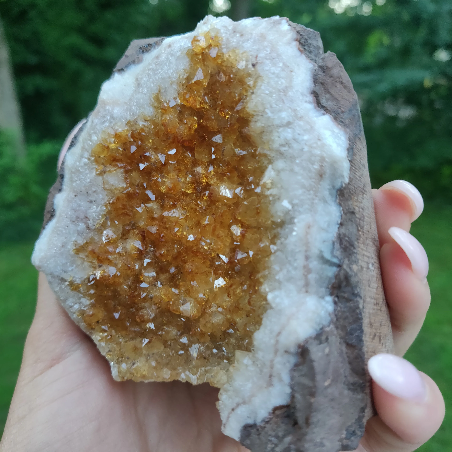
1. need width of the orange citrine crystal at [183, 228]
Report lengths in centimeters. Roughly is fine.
4 centimeters.
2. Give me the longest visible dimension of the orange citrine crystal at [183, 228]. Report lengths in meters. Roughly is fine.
0.08 meters.
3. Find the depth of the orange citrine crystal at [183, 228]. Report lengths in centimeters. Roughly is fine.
14 centimeters.
